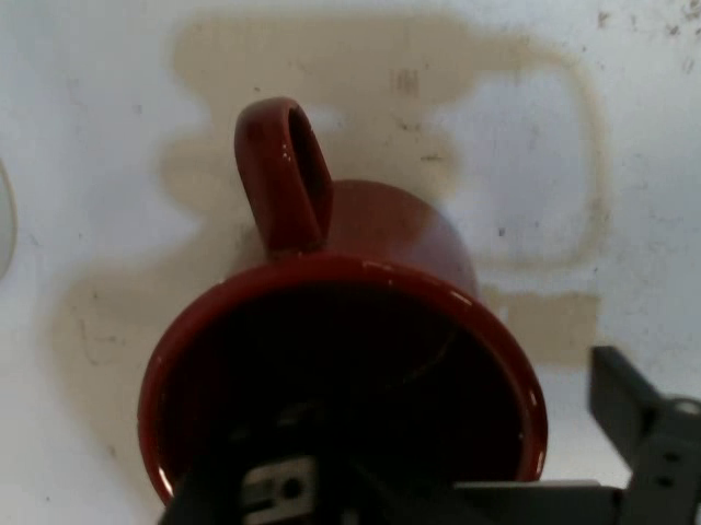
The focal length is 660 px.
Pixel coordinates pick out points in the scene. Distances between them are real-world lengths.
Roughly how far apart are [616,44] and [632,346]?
10.9cm

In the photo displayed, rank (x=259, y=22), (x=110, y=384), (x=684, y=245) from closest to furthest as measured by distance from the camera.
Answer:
(x=259, y=22) → (x=684, y=245) → (x=110, y=384)

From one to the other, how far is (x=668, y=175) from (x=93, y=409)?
23.2 centimetres

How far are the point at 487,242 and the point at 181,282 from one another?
0.371 feet

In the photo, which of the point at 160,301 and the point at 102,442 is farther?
the point at 102,442

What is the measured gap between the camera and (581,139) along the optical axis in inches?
8.68

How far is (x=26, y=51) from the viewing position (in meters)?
0.218

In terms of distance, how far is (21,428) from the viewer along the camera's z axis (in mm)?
273

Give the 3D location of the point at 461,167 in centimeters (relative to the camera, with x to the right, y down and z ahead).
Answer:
(3.8, -3.2, 22.6)

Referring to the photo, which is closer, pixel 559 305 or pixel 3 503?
pixel 559 305

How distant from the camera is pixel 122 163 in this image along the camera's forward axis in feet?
0.755

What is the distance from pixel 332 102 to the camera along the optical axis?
0.219 m

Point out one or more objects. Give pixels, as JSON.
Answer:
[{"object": "red mug", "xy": [351, 361]}]

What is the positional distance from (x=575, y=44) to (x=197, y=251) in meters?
0.145

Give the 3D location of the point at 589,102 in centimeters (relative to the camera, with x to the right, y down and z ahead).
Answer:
(7.7, -5.2, 21.6)

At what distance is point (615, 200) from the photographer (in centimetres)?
22.8

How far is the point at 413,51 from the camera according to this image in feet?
0.697

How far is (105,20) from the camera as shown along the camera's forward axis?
21.3cm
